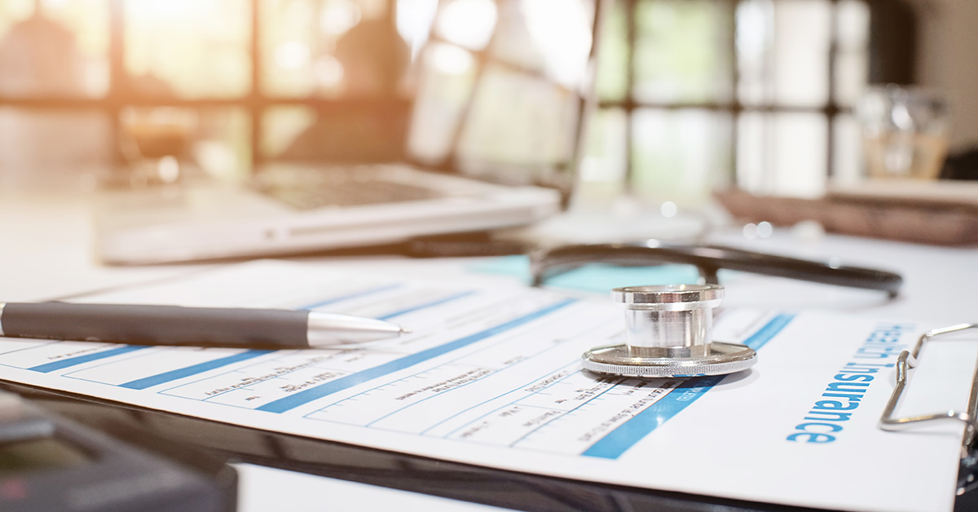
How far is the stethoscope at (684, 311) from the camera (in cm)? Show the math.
Opposite edges: (531, 285), (897, 292)
Physical size ≈ 13.7 cm
Size in the image = √((897 − 531)² + (292 − 285)²) = 366 px
Focal length ≈ 810 px
Distance = focal length × physical size ÷ size in the image = 810 × 13.7 ÷ 366 = 30.3 cm
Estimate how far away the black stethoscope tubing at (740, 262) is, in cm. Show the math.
Opposite edges: (531, 262), (897, 273)
Physical size ≈ 22.3 cm
Size in the image = √((897 − 531)² + (273 − 262)²) = 366 px
Distance = focal length × physical size ÷ size in the image = 810 × 22.3 ÷ 366 = 49.4 cm
